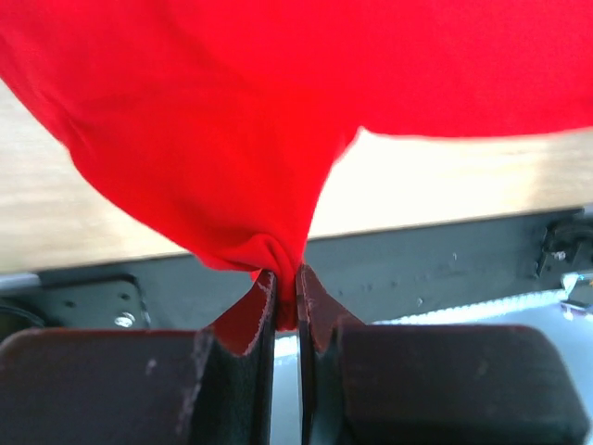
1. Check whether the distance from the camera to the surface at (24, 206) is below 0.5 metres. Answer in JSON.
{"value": true}
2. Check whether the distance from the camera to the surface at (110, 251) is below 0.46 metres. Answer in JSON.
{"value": true}
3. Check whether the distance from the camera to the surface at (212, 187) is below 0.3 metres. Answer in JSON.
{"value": true}
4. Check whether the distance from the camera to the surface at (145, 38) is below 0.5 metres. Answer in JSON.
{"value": true}
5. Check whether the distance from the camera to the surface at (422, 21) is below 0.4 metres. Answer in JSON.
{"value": true}
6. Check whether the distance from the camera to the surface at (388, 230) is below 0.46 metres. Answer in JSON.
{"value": true}
